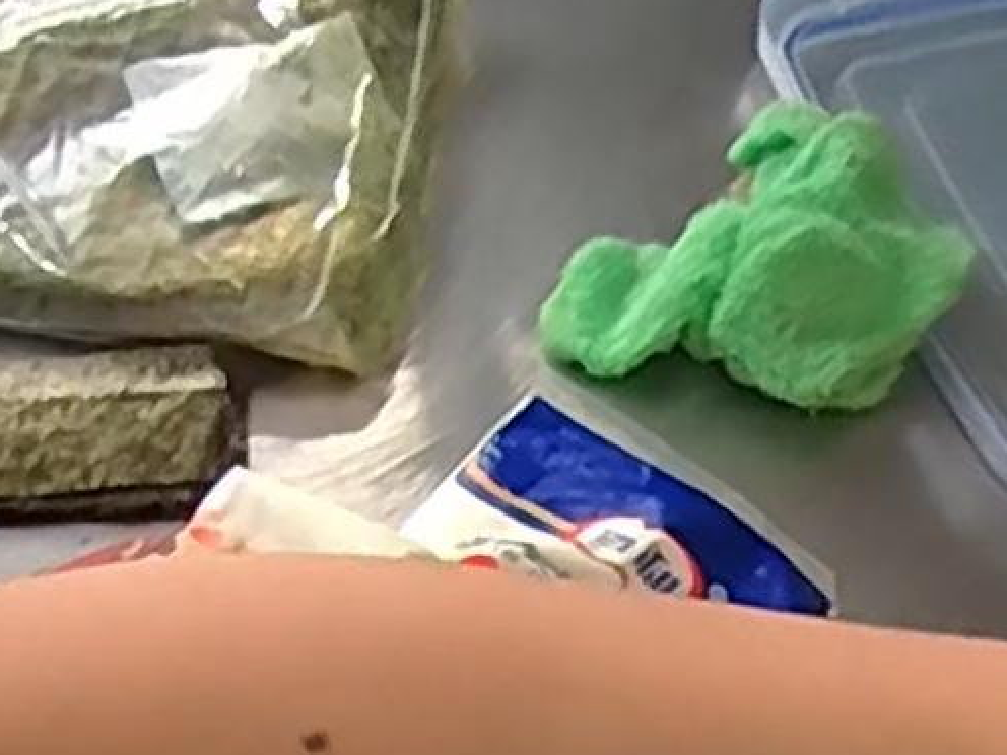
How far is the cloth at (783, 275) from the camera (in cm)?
50.0
